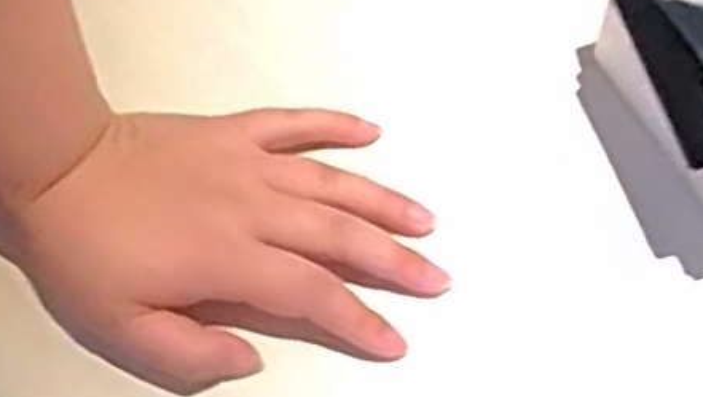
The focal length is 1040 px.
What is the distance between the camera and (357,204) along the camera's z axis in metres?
0.438

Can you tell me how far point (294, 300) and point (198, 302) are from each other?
0.122ft

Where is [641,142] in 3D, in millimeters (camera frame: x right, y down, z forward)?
(127, -24, 447)

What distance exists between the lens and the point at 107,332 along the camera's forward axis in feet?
1.385

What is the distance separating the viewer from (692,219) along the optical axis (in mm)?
431

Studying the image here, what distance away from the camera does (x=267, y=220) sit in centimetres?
42.2

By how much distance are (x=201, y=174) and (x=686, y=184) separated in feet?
0.666

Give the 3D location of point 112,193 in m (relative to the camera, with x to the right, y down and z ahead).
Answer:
(-0.092, -0.002, 0.415)

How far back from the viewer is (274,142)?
1.479 ft

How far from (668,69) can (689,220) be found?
7.5 cm

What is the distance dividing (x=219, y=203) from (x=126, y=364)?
0.244ft

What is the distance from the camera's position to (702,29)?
0.370 metres

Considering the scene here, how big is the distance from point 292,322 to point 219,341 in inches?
1.16

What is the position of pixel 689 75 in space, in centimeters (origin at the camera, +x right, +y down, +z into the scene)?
(12.5, -4.5, 37.6)

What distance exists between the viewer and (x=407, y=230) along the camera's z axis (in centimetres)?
44.2

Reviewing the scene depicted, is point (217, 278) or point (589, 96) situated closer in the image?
point (217, 278)

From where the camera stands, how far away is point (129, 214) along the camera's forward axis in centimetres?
41.3

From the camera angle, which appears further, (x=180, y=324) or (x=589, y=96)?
(x=589, y=96)

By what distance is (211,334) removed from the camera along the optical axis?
418 mm
